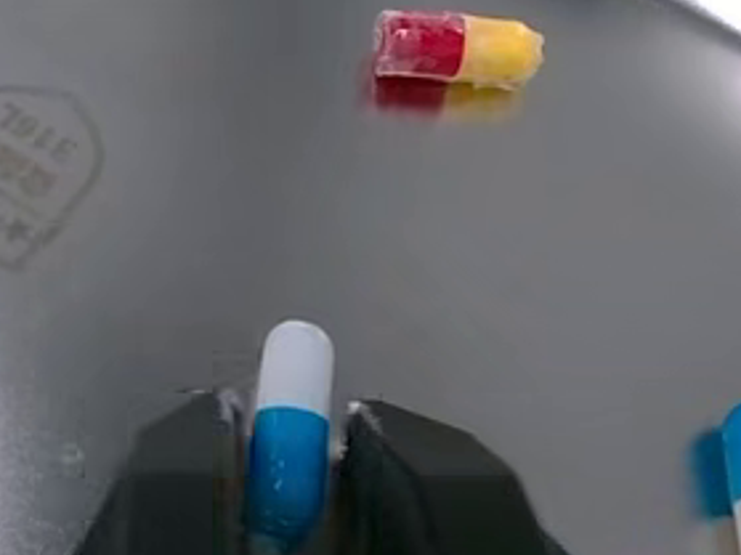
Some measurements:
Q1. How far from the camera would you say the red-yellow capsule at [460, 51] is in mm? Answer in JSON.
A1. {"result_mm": 122}

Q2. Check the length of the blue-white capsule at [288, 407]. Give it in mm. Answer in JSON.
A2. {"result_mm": 23}

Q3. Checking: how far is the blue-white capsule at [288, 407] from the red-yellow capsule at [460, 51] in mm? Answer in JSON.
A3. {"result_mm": 51}

